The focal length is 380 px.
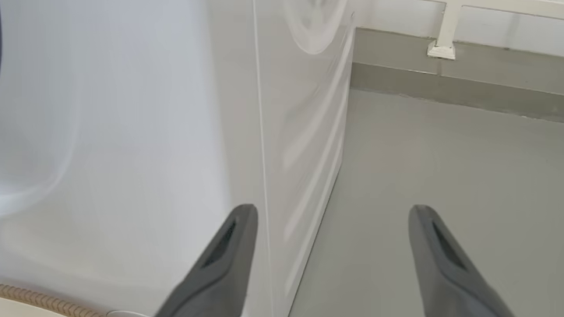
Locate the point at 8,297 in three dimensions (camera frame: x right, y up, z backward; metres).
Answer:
(-0.256, -0.131, -0.376)

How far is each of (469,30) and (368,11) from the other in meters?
0.274

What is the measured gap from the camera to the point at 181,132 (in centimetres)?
19.8

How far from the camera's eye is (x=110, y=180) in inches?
9.58

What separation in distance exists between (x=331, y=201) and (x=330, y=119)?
0.631ft

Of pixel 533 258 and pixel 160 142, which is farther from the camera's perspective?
pixel 533 258

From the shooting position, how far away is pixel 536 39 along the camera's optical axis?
91.4 centimetres

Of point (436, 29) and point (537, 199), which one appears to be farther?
point (436, 29)

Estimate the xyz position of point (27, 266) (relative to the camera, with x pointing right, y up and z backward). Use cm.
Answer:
(-23.1, -9.9, -36.5)

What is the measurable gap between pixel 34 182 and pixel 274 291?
221 mm

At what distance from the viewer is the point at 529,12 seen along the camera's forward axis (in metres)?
0.803

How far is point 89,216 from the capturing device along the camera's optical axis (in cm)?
27.7

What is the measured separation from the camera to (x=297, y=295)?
0.504 metres

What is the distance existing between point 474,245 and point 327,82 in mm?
351

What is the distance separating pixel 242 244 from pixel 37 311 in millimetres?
381

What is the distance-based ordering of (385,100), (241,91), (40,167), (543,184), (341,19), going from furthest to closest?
(385,100) → (543,184) → (341,19) → (40,167) → (241,91)

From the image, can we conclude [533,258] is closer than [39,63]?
No

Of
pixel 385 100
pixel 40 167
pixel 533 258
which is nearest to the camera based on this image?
pixel 40 167

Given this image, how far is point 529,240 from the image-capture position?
0.555m

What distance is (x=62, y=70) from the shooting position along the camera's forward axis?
0.730 ft

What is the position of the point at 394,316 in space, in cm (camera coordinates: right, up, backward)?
(14.2, -20.1, -47.5)

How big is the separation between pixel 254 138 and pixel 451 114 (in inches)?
27.72

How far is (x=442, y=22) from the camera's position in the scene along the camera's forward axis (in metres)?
0.869
